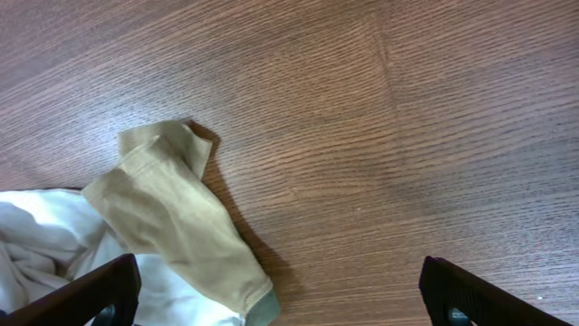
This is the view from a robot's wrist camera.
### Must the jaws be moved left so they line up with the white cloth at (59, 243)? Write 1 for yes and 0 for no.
1

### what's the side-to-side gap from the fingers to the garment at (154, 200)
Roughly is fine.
left by 4 inches

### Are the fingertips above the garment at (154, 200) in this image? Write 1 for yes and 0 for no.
0

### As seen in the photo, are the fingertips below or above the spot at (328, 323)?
above

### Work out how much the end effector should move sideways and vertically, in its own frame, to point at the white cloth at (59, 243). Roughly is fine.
left by 8 inches, down by 4 inches

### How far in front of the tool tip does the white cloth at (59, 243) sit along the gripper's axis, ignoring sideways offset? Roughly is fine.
5 inches

